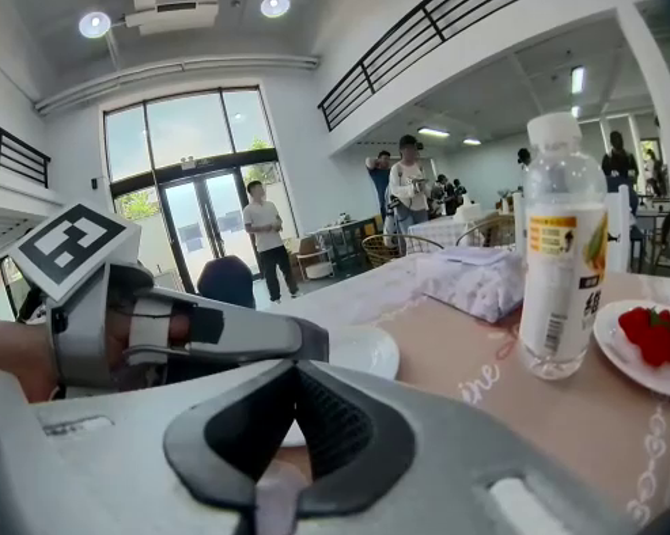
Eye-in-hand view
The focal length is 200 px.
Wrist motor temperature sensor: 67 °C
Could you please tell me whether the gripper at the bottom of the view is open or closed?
The gripper appears closed, with the tips of its dark jaws meeting.
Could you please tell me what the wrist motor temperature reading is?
67 °C
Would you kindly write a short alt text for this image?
A wrist-camera view across a table in a bright, high-ceilinged room with people standing in the background.
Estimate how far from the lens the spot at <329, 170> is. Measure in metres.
4.09 m
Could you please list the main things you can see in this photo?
In view are a gripper, another device with a black-and-white marker, a clear bottle with a white cap, white plates, red strawberry-like items, a folded cloth, chairs and several people.
